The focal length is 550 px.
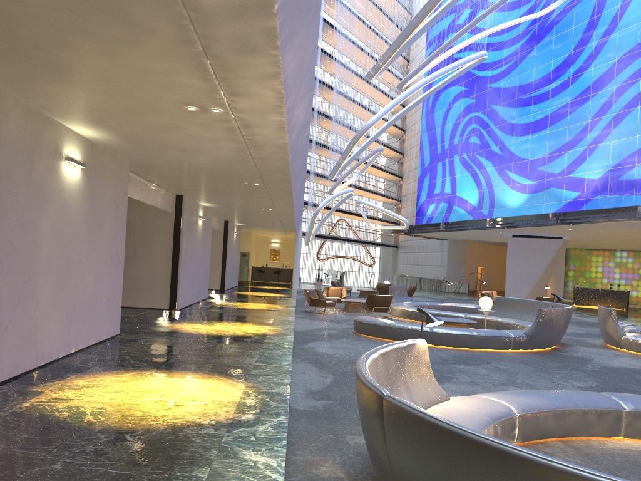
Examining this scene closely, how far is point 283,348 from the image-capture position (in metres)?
10.6

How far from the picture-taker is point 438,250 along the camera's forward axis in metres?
49.7

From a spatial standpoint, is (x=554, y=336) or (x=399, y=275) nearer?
(x=554, y=336)

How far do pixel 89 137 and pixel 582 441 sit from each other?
8.07 meters

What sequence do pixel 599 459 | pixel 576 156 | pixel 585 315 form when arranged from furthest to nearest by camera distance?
pixel 576 156, pixel 585 315, pixel 599 459

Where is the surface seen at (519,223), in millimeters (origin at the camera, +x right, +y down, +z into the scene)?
(10887, -1982, 30392)

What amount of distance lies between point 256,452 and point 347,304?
14.6 m

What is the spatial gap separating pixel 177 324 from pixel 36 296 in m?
5.96

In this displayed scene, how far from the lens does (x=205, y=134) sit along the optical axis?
26.6ft

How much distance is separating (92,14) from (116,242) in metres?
6.96

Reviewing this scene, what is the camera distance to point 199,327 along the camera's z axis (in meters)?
12.9

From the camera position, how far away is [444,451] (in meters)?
2.53

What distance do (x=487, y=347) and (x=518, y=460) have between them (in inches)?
395

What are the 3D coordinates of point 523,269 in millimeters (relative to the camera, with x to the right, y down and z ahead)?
(12537, 626, 34241)

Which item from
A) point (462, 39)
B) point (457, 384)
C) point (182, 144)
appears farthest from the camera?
point (462, 39)

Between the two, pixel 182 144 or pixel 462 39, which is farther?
pixel 462 39

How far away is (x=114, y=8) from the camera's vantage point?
406 cm

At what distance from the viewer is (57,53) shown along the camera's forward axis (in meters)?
5.08

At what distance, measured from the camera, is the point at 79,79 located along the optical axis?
5.81m

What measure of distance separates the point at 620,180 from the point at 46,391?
25.7 meters

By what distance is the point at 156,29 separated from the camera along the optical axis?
4.39m

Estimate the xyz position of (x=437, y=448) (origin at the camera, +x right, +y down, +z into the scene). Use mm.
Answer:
(543, 876, 2569)

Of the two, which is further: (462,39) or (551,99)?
(462,39)
